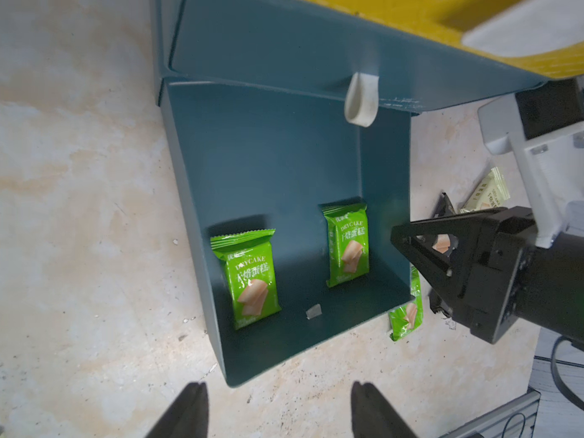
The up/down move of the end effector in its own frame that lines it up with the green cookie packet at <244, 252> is 2.9 centimeters down.
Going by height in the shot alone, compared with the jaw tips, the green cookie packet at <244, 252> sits higher.
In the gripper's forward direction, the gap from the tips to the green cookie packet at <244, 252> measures 12.2 centimeters.
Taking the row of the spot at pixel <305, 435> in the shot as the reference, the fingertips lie above it.
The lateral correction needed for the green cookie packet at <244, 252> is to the left.
